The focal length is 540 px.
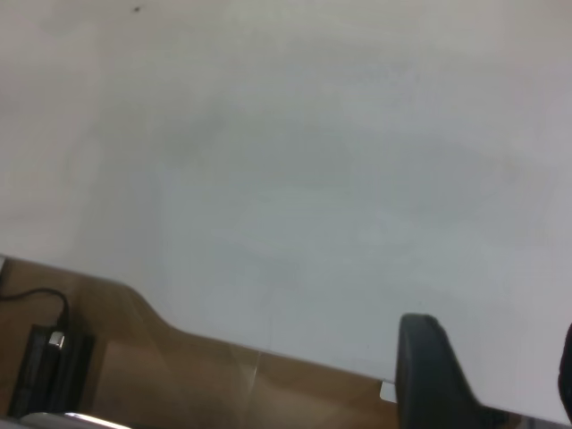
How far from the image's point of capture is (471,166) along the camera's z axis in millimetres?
434

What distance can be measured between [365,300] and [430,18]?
255 millimetres

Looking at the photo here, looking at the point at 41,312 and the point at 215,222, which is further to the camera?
the point at 41,312

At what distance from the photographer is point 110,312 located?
1.28 m

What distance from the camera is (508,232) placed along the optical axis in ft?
1.36

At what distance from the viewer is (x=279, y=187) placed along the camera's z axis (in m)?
0.44

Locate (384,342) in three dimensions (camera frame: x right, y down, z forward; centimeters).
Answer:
(7.5, 9.0, 39.7)

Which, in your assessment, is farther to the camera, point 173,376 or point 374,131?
point 173,376

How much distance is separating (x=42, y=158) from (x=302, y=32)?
0.808 feet

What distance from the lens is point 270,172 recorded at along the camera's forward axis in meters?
0.44

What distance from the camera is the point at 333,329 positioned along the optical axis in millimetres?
402

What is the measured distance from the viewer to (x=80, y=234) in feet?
1.43

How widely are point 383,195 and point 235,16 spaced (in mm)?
211

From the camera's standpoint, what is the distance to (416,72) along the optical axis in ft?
1.51

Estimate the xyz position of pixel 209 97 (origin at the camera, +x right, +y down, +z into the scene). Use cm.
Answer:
(-6.1, -10.4, 46.5)

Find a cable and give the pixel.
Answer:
(63, 315)

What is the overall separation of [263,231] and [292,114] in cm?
10.5

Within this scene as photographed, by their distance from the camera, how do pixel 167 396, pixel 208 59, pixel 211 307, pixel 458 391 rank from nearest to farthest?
1. pixel 458 391
2. pixel 211 307
3. pixel 208 59
4. pixel 167 396
